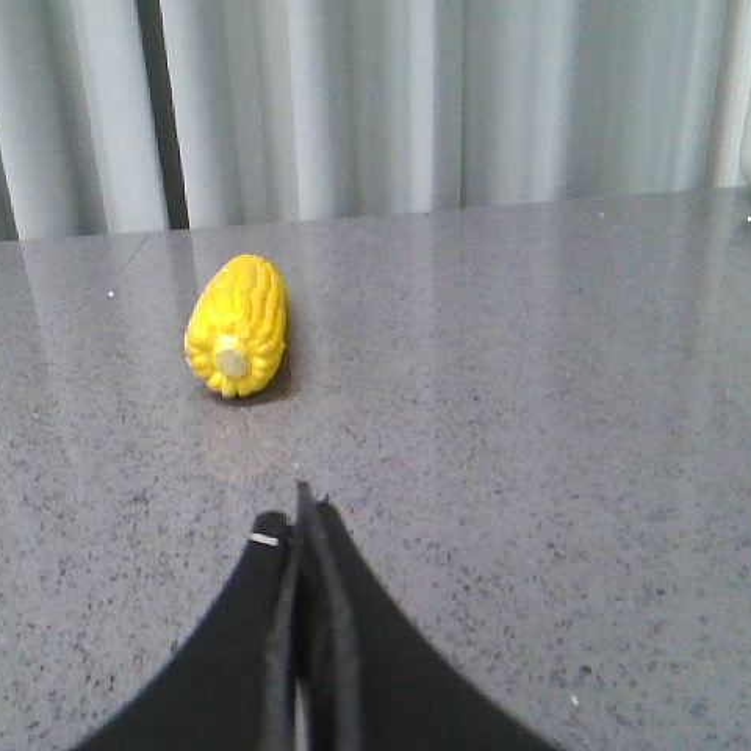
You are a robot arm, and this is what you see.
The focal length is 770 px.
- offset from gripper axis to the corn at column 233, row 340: Left 3.0 centimeters, down 5.3 centimeters.
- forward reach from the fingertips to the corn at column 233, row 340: 25.6 centimeters.
